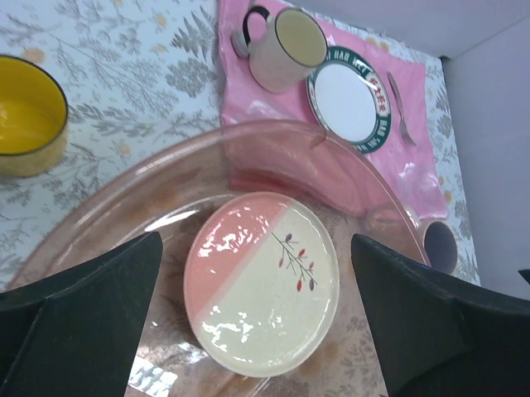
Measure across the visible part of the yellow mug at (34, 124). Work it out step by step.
Real span ≈ 10.8 cm
Opposite edges: (34, 64), (34, 175)
Apparent span = 175 - 64 = 111 px
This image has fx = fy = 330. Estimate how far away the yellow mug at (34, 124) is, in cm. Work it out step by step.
Distance = focal length * real span / apparent span = 330 * 10.8 / 111 = 32.1 cm
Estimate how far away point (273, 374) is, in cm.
36.0
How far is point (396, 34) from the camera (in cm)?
70.7
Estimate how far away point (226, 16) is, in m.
0.473
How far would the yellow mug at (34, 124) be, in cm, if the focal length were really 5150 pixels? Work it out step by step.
Distance = focal length * real span / apparent span = 5150 * 10.8 / 111 = 501.1 cm
